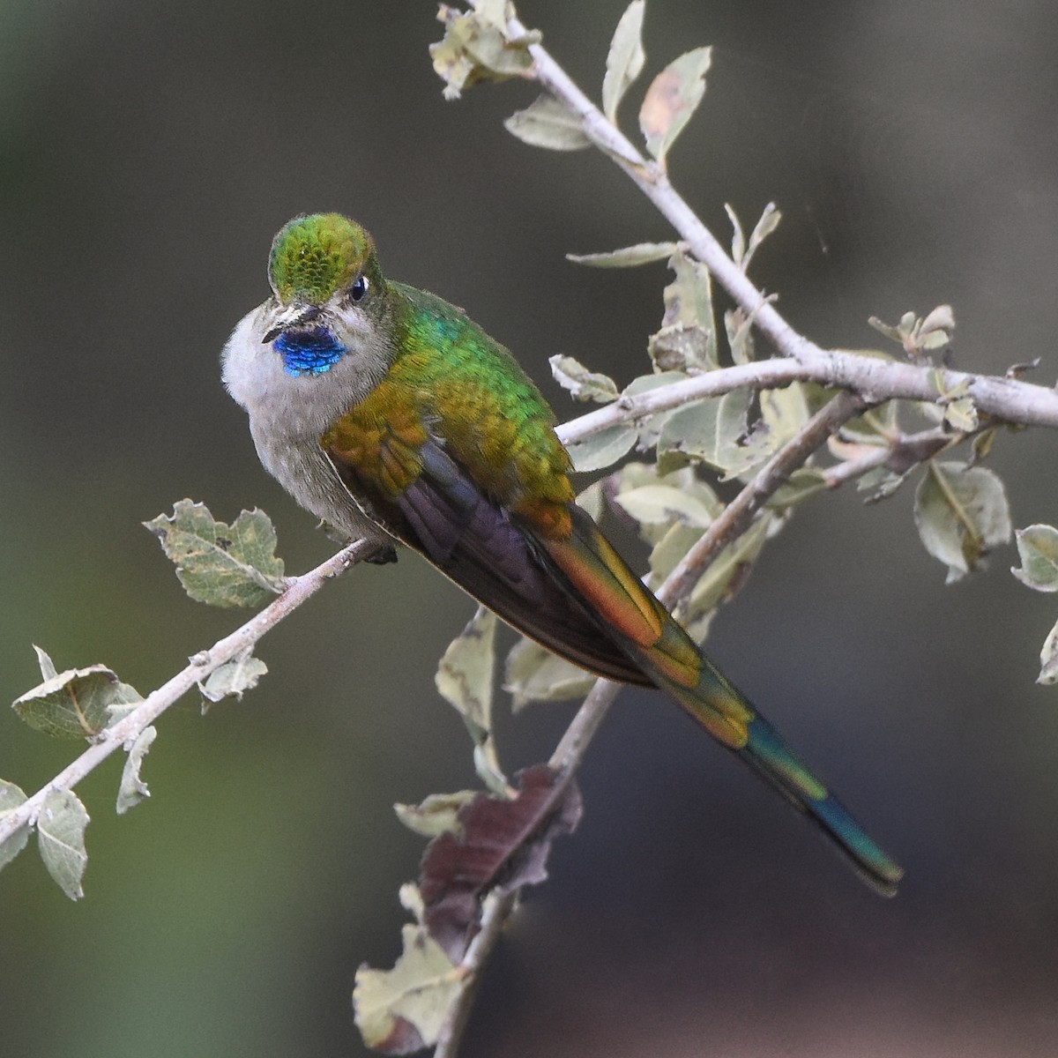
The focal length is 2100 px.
what depth is the insect-chewed leaf at 493,853 at
Answer in m.
0.243 m.
Width across the insect-chewed leaf at 493,853, please. Answer in m.
0.011 m.
Estimate how far from the lens the hummingbird at 471,482 is. Answer in m.
0.258 m.
